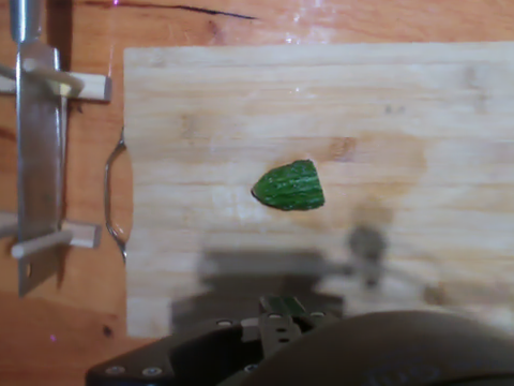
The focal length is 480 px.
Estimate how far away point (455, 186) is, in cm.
37.7
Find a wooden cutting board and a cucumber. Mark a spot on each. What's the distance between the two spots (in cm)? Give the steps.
Wooden cutting board: pixel (405, 116), depth ≈ 37.8 cm
Cucumber: pixel (288, 189), depth ≈ 35.9 cm
Offset across the image ≈ 11.0 cm
Depth offset = 37.8 − 35.9 = 1.9 cm
Distance = √(offset across the image² + depth offset²) = √(11.0² + 1.9²) = 11.2 cm
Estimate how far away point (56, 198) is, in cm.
40.8
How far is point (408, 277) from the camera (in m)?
0.385
